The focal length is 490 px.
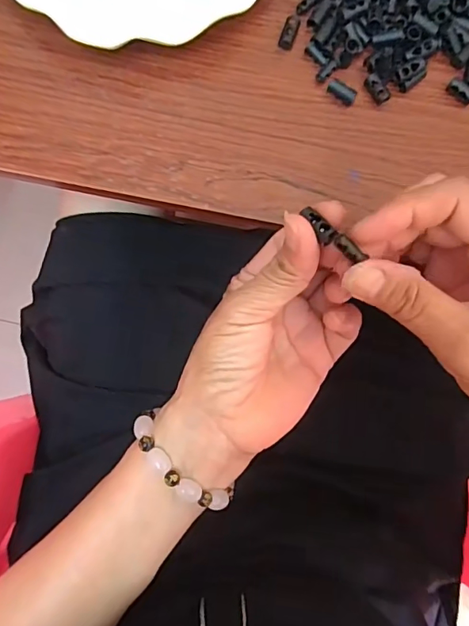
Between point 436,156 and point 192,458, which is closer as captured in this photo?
point 192,458

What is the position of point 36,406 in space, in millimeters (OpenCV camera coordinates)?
(-158, 74, 388)

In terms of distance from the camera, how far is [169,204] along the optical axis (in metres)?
0.299

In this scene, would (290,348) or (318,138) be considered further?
(318,138)

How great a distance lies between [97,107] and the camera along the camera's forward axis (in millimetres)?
294

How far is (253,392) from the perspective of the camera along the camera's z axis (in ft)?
0.773

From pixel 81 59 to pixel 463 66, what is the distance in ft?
0.783

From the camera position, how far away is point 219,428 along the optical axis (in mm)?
236

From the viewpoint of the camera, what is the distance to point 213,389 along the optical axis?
0.230 m

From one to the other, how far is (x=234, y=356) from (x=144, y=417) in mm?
66

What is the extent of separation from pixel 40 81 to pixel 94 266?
0.133m

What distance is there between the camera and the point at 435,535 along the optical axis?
403 mm

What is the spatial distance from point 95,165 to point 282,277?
0.478ft

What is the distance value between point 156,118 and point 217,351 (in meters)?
0.159

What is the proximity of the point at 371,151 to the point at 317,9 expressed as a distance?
0.094 m

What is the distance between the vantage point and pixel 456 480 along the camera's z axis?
0.427 metres

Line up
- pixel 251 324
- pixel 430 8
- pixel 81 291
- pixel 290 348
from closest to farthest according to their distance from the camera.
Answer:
pixel 251 324 → pixel 290 348 → pixel 430 8 → pixel 81 291

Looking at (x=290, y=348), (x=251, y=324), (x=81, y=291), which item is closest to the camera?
(x=251, y=324)

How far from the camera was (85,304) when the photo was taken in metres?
0.376

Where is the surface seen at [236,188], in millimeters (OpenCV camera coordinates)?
(1, -77, 301)

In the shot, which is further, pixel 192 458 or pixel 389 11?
pixel 389 11

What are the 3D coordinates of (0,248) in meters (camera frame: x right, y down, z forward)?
(-0.372, -0.103, 0.771)

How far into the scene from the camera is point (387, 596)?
352 millimetres
